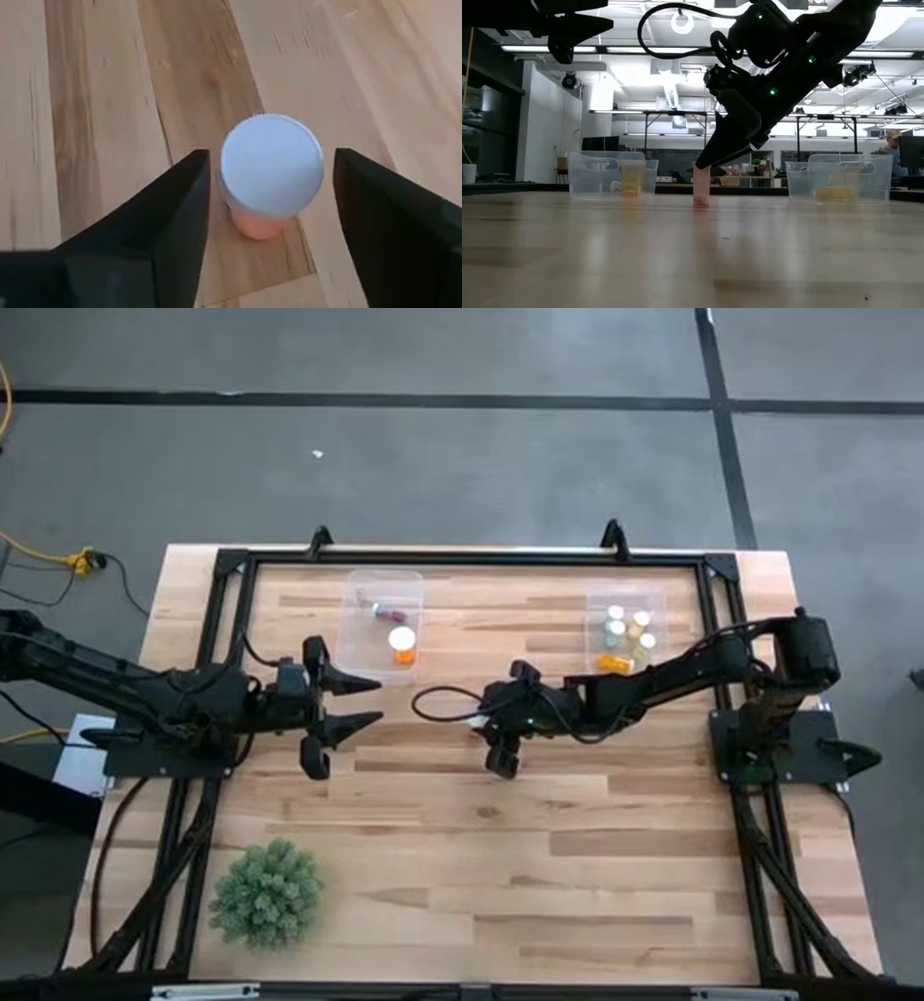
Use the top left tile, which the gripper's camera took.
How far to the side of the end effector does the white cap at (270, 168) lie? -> 4 mm to the left
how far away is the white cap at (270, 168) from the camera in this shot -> 100 mm
